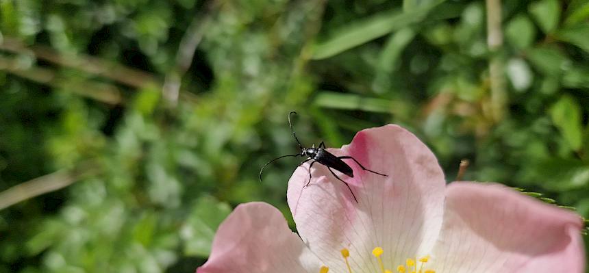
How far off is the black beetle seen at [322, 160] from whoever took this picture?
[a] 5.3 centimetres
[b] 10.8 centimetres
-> [b]
